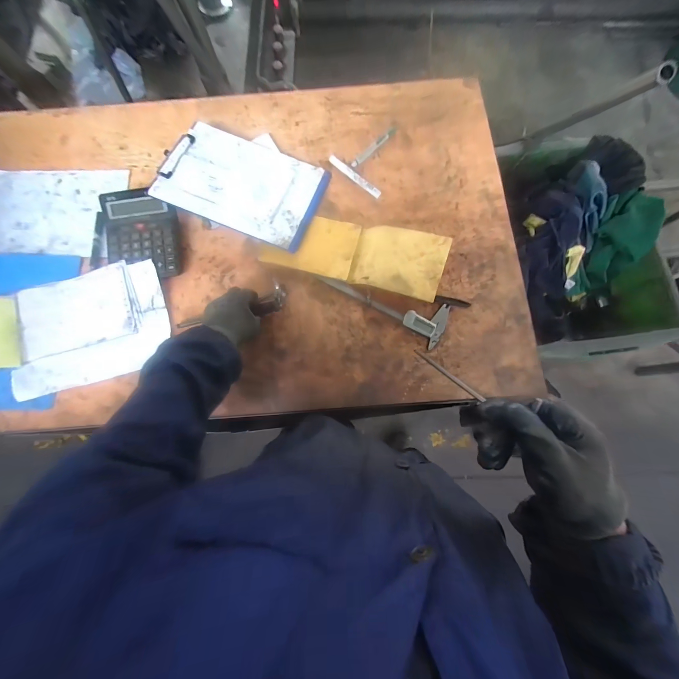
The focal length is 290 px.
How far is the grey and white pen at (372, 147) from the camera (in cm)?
64.0
